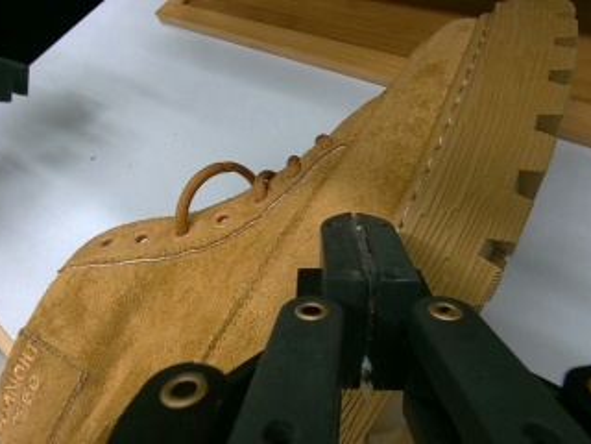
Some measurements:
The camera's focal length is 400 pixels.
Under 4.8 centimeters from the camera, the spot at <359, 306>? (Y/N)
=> N
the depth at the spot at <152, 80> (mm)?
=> 362 millimeters
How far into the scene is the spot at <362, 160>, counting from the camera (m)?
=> 0.154 meters
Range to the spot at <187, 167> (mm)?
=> 297 millimeters
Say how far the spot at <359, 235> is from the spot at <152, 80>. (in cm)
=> 32.2 centimeters
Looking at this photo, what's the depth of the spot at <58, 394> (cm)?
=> 19.2 centimeters
